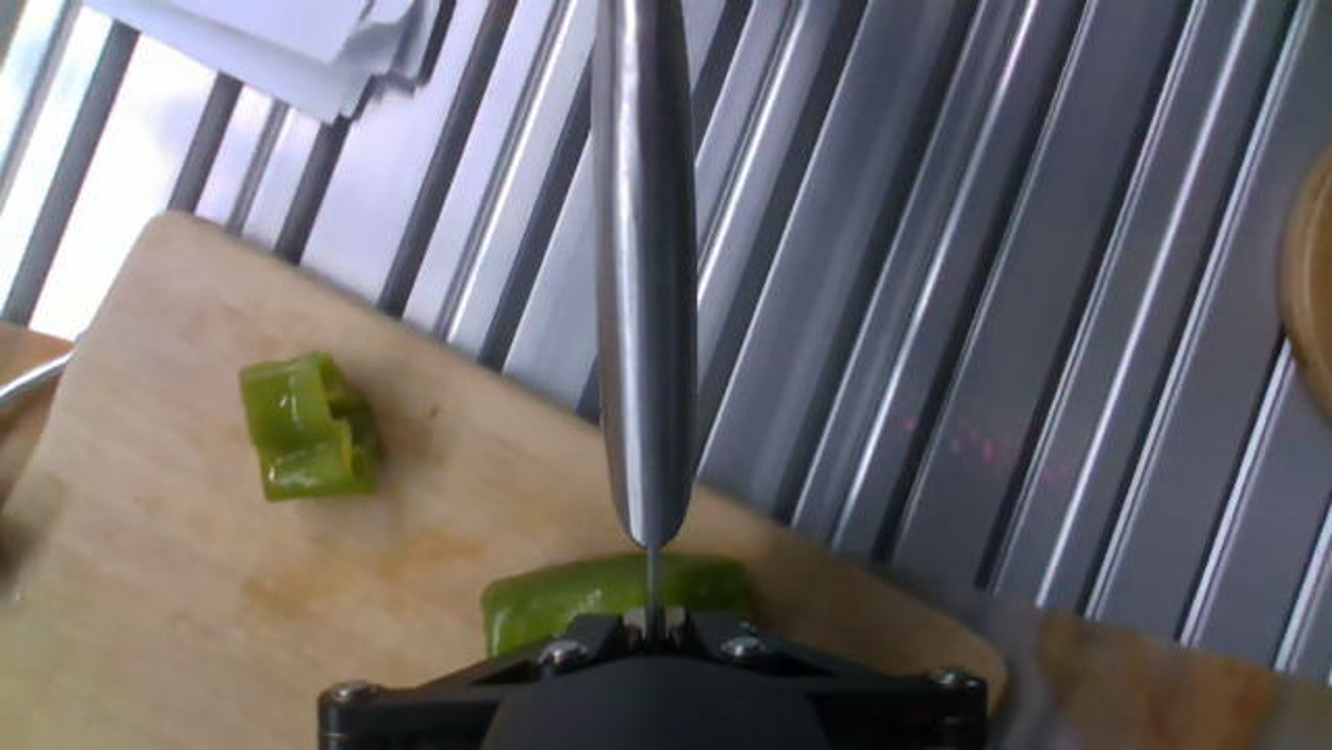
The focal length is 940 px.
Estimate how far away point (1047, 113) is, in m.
0.349
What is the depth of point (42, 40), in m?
0.330
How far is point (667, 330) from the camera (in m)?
0.149
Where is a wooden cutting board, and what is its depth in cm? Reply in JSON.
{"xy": [200, 601], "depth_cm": 31.5}
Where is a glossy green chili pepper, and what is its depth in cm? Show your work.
Pixel: (306, 409)
Opposite edges: (298, 360), (325, 495)
Span in pixels = sqrt((325 - 298)^2 + (495 - 360)^2) = 138 px
Physical span ≈ 4.3 cm
Distance from the camera = focal length * physical span / span in pixels = 940 * 4.3 / 138 = 29.3 cm
